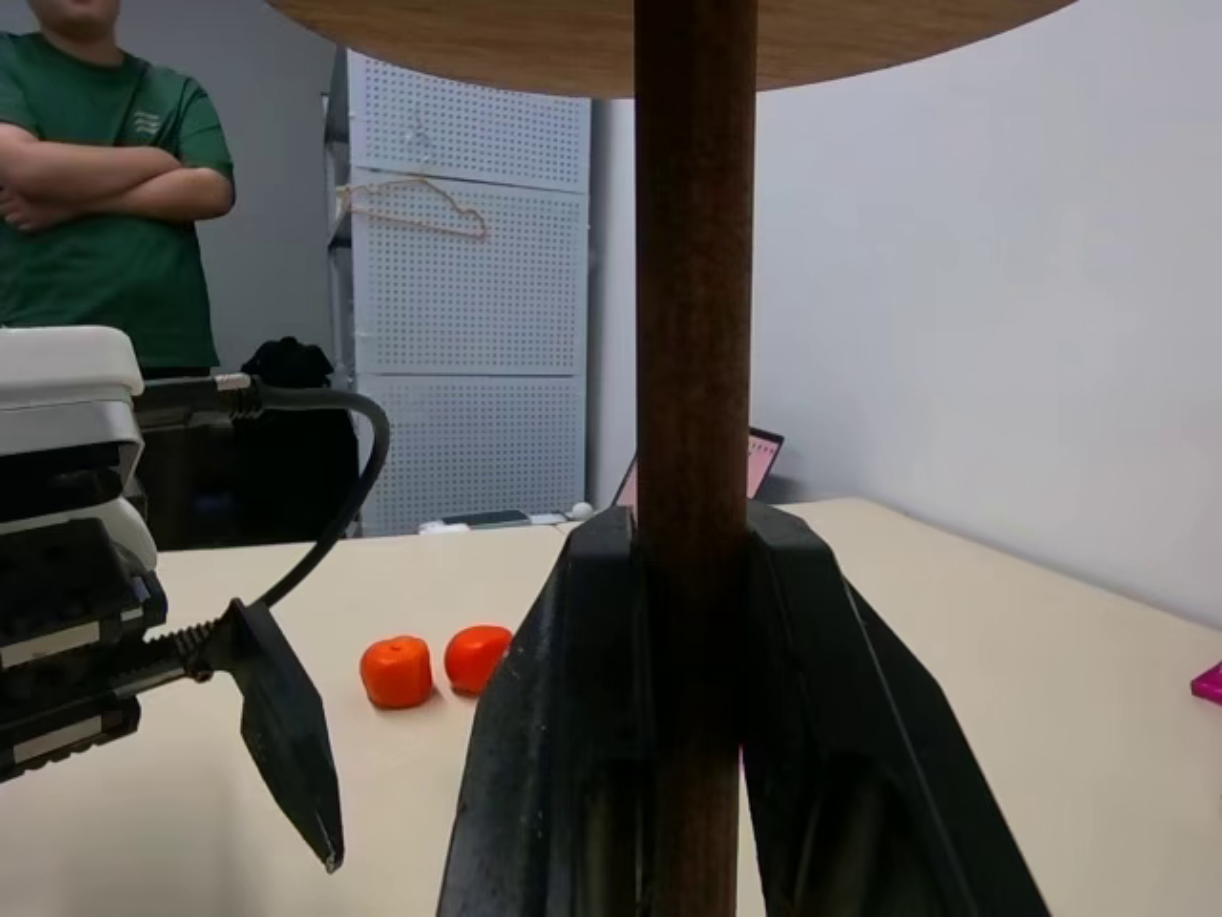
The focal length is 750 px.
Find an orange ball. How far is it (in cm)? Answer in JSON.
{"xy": [396, 669], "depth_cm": 40.5}
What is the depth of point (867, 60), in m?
0.12
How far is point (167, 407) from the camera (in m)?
0.18
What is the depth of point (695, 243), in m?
0.07
